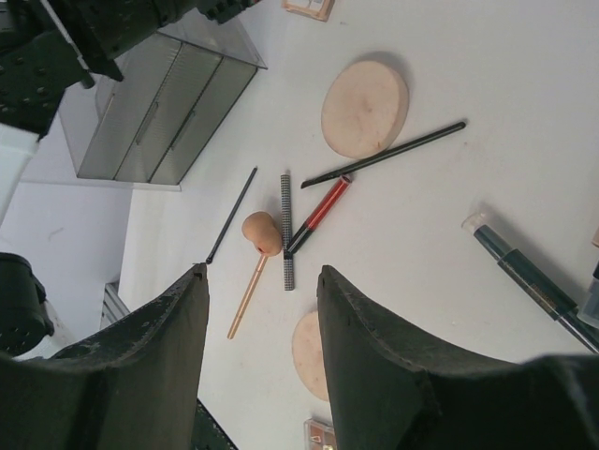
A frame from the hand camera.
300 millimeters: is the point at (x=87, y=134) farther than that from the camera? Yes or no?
yes

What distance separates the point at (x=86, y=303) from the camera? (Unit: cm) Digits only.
84.8

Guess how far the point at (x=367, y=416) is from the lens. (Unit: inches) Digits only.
3.2

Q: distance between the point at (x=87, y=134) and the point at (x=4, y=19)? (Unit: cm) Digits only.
25.2

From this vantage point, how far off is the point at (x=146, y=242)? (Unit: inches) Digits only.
28.4

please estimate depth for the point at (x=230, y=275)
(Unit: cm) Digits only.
53.5

